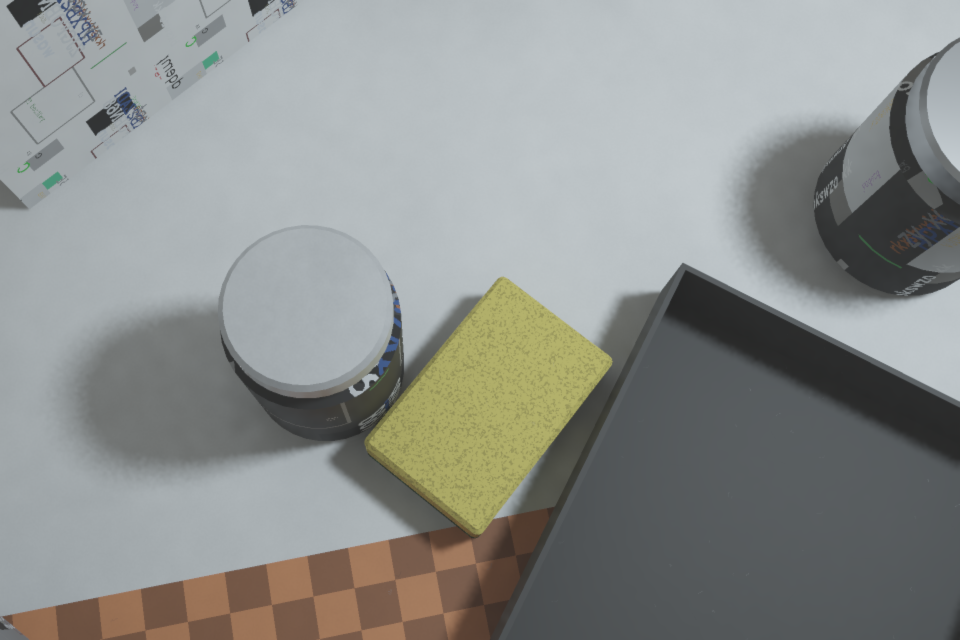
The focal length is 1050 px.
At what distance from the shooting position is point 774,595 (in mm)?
432

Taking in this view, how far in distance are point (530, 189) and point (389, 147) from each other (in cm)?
6.7

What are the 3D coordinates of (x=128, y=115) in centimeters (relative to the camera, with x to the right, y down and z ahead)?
(-15.5, -9.0, 46.2)

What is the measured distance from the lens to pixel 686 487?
17.40 inches

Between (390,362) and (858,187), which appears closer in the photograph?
(390,362)

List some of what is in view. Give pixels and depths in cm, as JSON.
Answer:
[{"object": "sponge", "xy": [487, 406], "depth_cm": 42.2}]

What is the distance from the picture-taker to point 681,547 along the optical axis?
1.428 ft

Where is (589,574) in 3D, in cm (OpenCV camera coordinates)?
(4.5, 10.5, 43.0)

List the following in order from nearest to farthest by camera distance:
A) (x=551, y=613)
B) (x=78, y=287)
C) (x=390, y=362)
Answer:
1. (x=390, y=362)
2. (x=551, y=613)
3. (x=78, y=287)

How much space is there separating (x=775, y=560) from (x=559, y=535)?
91mm

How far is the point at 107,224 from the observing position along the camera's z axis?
0.46 m

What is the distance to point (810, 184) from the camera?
48.6cm

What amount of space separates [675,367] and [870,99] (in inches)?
6.60

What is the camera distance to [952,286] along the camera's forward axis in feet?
1.56

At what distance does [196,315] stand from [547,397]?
0.514 feet

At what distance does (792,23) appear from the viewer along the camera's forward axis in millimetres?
508

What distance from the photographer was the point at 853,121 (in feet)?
1.63

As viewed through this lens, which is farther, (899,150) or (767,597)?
(767,597)
